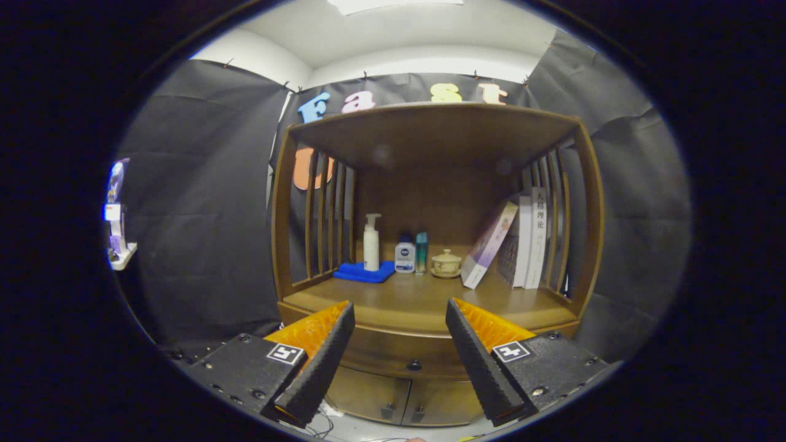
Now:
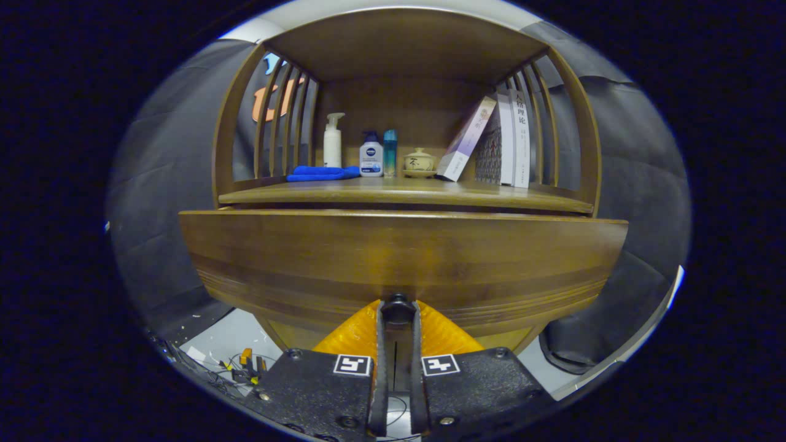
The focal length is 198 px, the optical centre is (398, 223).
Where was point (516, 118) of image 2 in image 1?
[534, 222]
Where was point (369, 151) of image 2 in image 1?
[403, 251]
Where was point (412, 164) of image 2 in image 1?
[440, 268]
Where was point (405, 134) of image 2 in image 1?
[435, 232]
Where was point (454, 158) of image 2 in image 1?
[474, 269]
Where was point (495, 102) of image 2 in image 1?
[516, 207]
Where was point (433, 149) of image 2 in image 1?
[459, 247]
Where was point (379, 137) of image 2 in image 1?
[412, 238]
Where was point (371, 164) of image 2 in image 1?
[405, 263]
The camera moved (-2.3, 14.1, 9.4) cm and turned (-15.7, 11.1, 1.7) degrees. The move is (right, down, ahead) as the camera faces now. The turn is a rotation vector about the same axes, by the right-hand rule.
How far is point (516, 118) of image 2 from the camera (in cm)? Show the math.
Same point in image 1: (534, 222)
Lens distortion: too large to triangulate
Depth by eye ≈ 29.9 cm
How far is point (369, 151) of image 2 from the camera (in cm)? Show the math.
Same point in image 1: (403, 251)
Lens distortion: too large to triangulate
Depth by eye ≈ 46.1 cm
